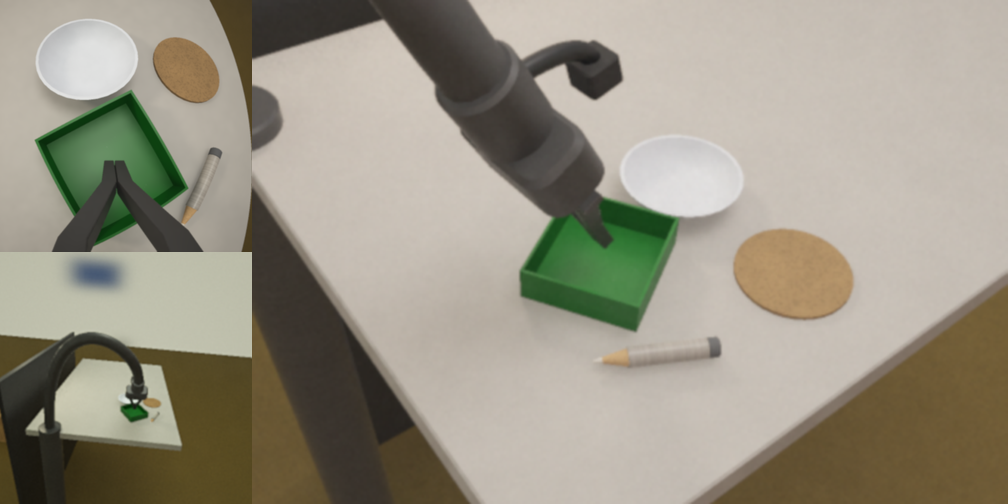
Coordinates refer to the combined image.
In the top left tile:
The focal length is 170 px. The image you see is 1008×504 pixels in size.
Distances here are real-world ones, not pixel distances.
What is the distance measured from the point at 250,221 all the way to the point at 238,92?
1.56 m

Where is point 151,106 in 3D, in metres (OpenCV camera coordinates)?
(0.028, -0.022, 0.189)

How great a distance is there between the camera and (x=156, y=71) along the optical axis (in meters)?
0.20

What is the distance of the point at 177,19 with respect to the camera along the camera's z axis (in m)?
0.24

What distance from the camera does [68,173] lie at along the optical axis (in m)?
0.15

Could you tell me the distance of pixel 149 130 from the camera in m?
0.16

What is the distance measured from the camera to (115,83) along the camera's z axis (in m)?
0.17

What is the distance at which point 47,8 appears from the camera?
203mm

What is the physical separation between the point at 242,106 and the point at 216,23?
164 millimetres

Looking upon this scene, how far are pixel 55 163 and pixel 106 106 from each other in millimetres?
74

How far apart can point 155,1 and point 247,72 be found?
1767 mm

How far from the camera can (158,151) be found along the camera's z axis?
0.535 ft

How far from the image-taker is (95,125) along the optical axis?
0.17 meters

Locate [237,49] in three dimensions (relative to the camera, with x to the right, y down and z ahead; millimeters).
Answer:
(1253, -823, 1512)
